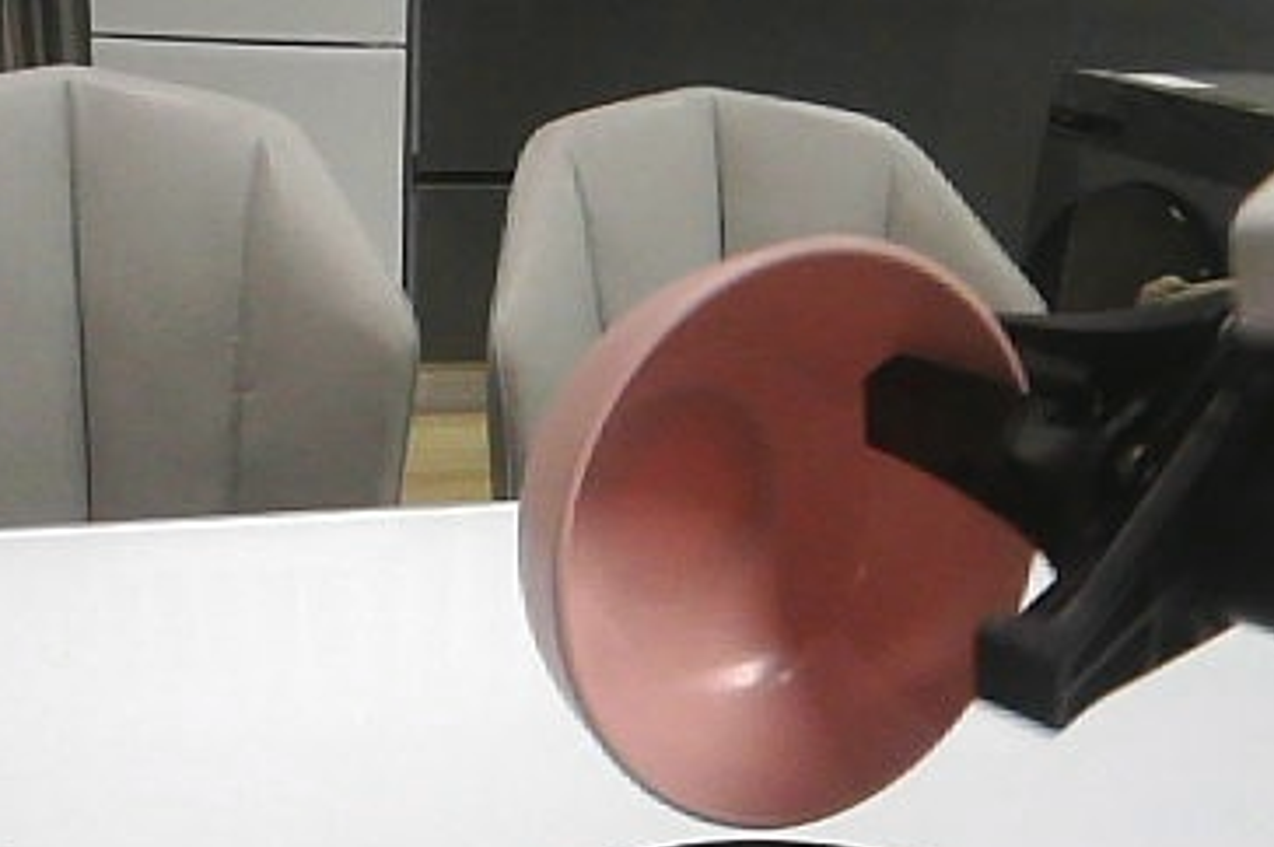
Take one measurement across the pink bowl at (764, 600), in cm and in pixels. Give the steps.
Actual span ≈ 12.6 cm
Opposite edges: (759, 252), (791, 822)
Span in pixels = √((791 − 759)² + (822 − 252)²) = 571 px
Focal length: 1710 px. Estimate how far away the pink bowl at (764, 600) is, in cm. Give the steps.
Distance from the camera = focal length × actual span ÷ span in pixels = 1710 × 12.6 ÷ 571 = 37.7 cm
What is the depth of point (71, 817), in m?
0.643
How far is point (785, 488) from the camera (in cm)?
40.9
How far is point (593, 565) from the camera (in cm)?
38.8
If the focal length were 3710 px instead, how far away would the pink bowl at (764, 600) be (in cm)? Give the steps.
Distance from the camera = focal length × actual span ÷ span in pixels = 3710 × 12.6 ÷ 571 = 81.9 cm
